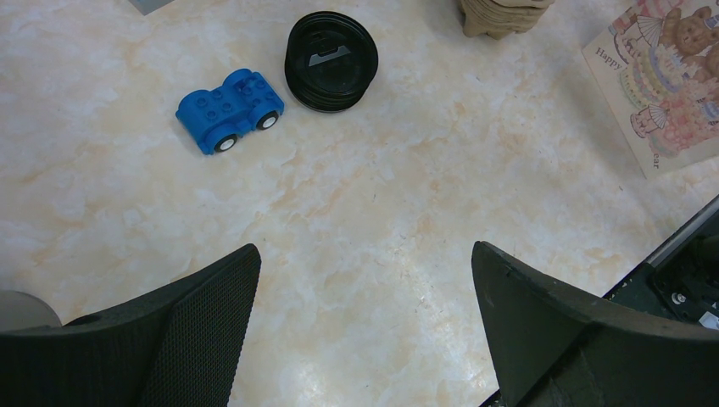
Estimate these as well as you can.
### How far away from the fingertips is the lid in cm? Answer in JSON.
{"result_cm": 28.4}

